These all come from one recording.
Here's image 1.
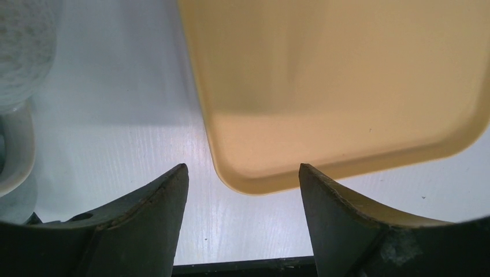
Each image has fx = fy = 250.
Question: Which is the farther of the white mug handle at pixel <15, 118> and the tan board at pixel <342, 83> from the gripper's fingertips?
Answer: the white mug handle

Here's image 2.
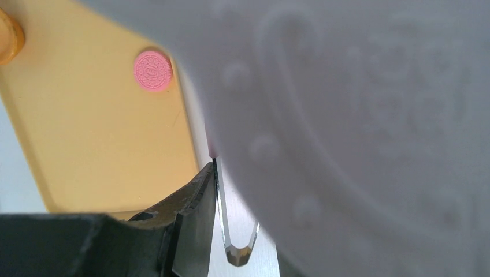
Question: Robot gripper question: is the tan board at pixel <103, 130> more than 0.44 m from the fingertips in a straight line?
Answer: no

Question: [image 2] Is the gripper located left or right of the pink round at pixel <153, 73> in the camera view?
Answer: right

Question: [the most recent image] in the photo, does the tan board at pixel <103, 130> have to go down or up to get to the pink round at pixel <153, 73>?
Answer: up

